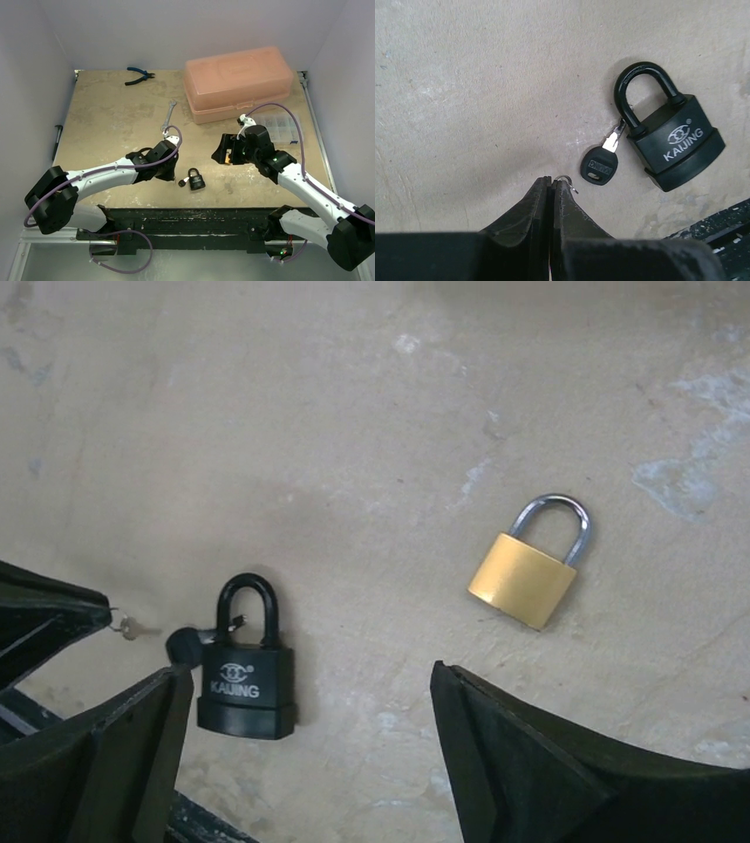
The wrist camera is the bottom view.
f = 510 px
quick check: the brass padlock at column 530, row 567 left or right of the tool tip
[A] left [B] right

B

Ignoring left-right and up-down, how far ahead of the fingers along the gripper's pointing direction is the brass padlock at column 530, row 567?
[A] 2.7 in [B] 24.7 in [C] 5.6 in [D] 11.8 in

A

